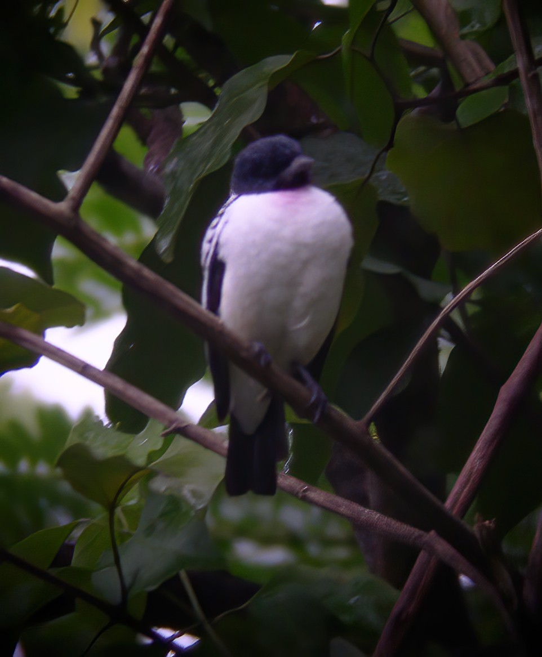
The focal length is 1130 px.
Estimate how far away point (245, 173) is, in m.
0.551
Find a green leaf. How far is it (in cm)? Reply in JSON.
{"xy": [156, 329], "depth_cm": 52.1}
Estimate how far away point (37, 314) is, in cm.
49.7
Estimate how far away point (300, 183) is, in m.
0.556
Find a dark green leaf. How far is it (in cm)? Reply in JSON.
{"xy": [213, 144], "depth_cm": 50.3}
